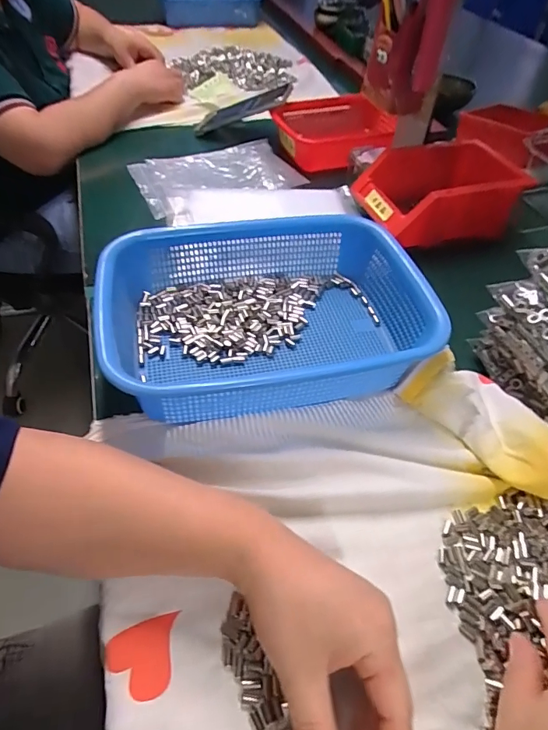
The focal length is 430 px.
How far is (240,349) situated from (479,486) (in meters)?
0.24

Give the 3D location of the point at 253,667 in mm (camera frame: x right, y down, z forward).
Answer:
(-13, 185, 265)

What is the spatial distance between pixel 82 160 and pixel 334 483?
2.043 feet

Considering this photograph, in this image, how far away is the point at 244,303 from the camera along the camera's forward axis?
452 millimetres

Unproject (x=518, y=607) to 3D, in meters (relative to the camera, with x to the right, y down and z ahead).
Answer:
(0.162, 0.161, 0.287)

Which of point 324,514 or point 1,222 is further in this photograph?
point 1,222

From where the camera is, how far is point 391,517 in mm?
333

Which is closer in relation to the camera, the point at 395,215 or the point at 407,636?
the point at 407,636

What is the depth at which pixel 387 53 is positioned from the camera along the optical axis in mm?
495

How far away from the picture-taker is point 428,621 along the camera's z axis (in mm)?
291

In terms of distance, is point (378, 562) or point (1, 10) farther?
point (1, 10)

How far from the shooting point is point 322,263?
49.2 centimetres

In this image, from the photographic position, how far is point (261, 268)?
0.48 m

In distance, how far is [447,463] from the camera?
357 mm

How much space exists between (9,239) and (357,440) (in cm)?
82.7

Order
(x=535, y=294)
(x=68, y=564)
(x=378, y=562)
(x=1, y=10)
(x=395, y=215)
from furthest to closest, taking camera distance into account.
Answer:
1. (x=1, y=10)
2. (x=395, y=215)
3. (x=535, y=294)
4. (x=378, y=562)
5. (x=68, y=564)

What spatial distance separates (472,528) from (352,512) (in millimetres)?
91

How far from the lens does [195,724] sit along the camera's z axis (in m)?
0.25

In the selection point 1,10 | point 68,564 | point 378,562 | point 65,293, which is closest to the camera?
point 68,564

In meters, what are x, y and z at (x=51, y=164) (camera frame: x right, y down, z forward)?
(-0.352, -0.317, 0.686)

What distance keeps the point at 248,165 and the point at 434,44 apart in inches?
11.34

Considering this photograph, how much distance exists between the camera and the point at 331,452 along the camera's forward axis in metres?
0.34

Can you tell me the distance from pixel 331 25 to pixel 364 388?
1.14 meters
